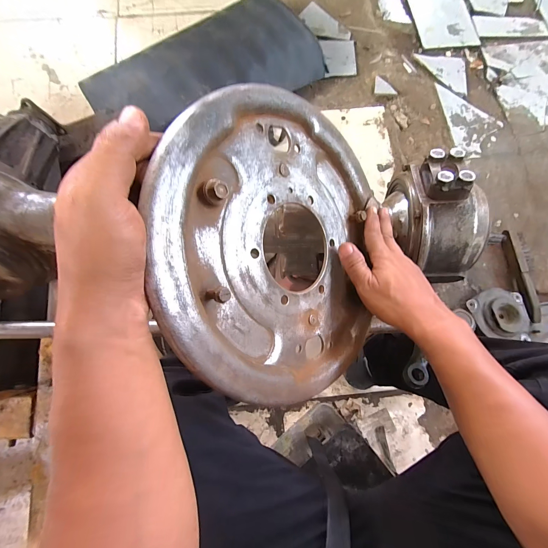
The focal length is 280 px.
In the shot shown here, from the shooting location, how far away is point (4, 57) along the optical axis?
0.86m

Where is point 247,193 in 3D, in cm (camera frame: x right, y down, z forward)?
(-2.4, -7.3, 25.8)

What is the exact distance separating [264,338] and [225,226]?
0.360 feet

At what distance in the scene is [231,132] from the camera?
24.0 centimetres

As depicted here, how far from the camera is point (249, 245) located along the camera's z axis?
0.26m

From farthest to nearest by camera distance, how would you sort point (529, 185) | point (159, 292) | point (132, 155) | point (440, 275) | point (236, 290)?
1. point (529, 185)
2. point (440, 275)
3. point (236, 290)
4. point (159, 292)
5. point (132, 155)

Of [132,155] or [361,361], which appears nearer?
[132,155]

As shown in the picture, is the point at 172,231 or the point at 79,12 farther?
the point at 79,12

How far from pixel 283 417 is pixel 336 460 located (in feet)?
0.76

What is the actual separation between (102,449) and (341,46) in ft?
3.63

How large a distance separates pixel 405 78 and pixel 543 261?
2.166ft

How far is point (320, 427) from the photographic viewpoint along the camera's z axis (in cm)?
51.2

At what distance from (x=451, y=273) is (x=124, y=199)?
0.43m

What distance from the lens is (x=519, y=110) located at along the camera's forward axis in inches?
33.55

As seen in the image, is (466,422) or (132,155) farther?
(466,422)

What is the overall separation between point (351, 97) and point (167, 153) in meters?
0.86

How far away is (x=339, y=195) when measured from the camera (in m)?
0.35

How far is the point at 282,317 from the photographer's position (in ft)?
0.92

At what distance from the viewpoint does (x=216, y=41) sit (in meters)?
0.73

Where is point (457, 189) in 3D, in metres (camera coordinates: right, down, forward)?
(0.229, -0.105, 0.355)

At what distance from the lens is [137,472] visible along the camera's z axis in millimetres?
170

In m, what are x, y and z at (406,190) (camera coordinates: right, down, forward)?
(0.192, -0.122, 0.414)

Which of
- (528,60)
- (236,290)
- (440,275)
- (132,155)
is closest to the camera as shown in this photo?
(132,155)
